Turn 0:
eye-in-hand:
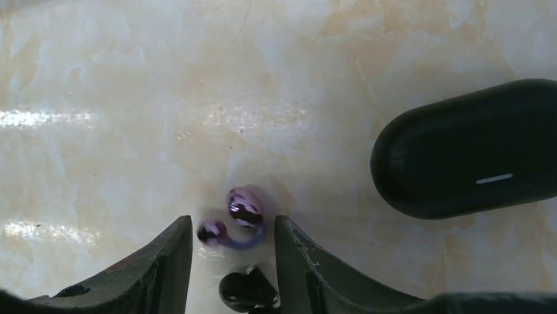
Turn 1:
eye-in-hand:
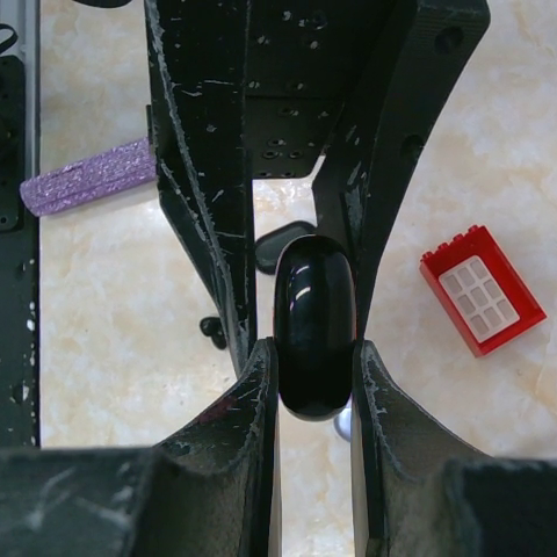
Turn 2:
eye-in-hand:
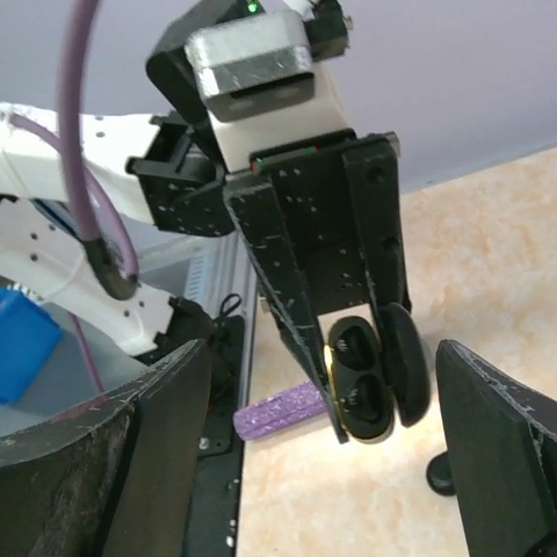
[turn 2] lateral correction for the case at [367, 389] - right
